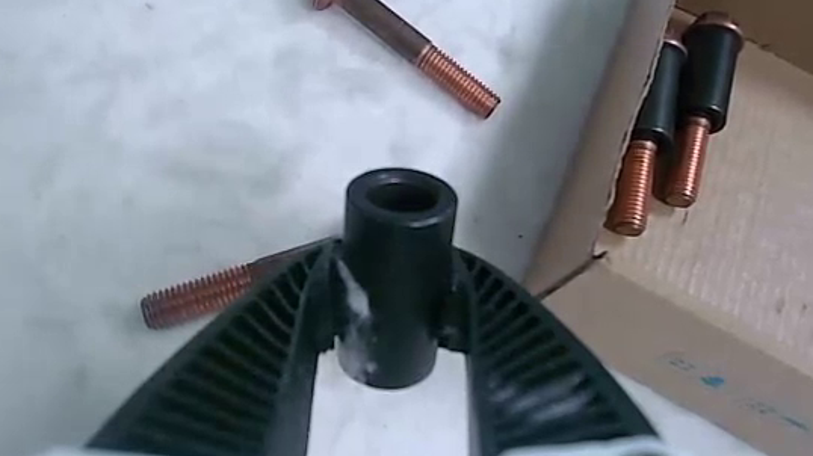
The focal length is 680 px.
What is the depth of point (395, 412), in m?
0.177
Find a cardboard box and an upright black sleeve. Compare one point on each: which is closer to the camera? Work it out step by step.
Cardboard box: pixel (772, 257), depth: about 22.3 cm
Upright black sleeve: pixel (398, 295), depth: about 12.0 cm
Comparison: 12.0 < 22.3
Closer to the camera: upright black sleeve
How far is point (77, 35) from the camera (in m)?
0.205
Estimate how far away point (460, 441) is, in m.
0.177
